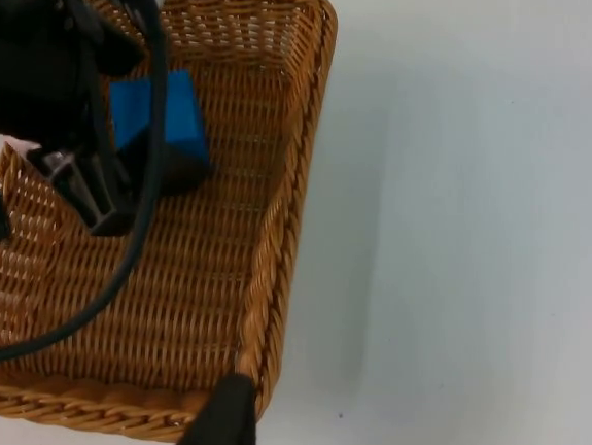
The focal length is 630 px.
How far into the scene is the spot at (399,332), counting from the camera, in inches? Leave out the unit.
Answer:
15.4
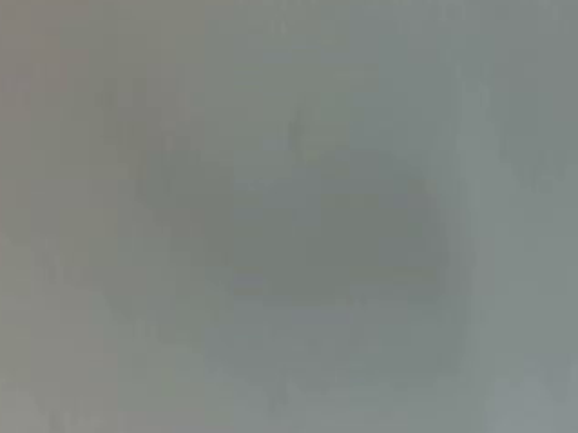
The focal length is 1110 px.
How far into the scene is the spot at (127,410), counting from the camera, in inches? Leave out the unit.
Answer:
9.4
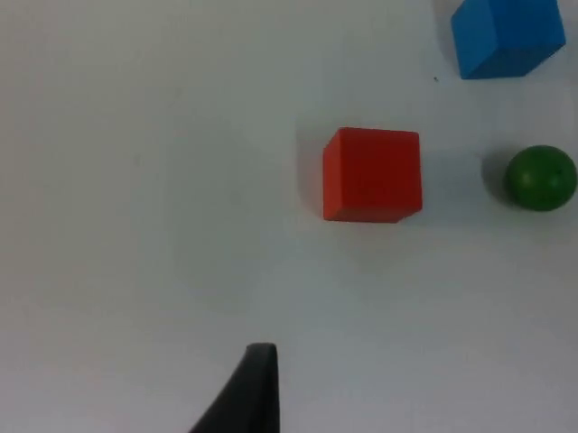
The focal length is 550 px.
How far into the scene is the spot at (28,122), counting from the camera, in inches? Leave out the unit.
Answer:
13.7
